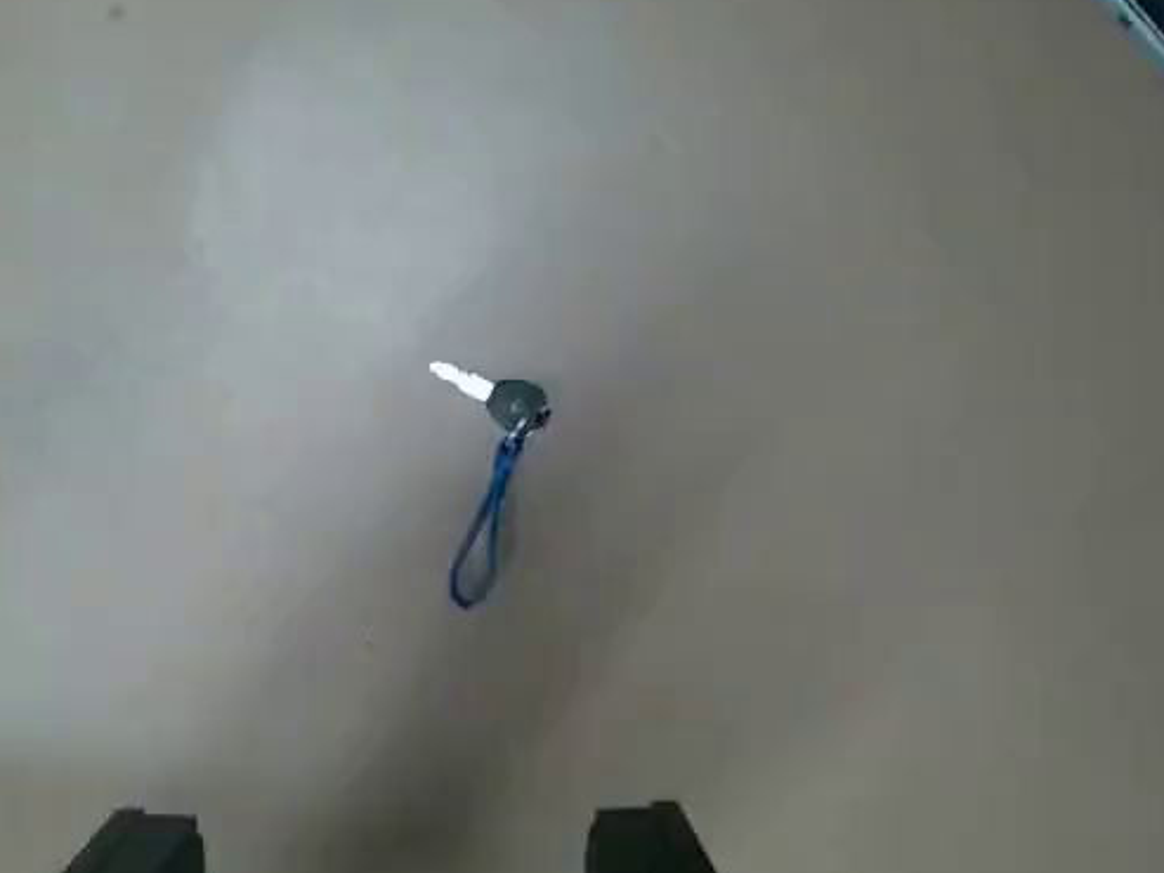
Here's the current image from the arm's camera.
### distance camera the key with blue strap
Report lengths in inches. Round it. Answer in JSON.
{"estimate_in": 19}

